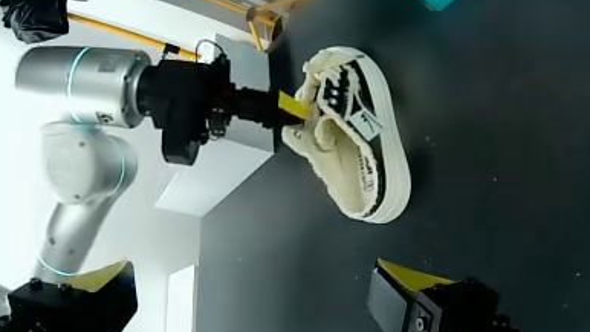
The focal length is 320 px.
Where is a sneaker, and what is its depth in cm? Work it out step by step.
Location: (353, 161)
Edge pixels: (295, 151), (395, 125)
Size in the image = √((395 - 295)² + (151 - 125)²) = 103 px
Real size ≈ 12.1 cm
Depth = focal length × real size / size in the image = 320 × 12.1 / 103 = 37.6 cm
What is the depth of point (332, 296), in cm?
37.3
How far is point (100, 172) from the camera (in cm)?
37.3
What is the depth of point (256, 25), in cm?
225.9
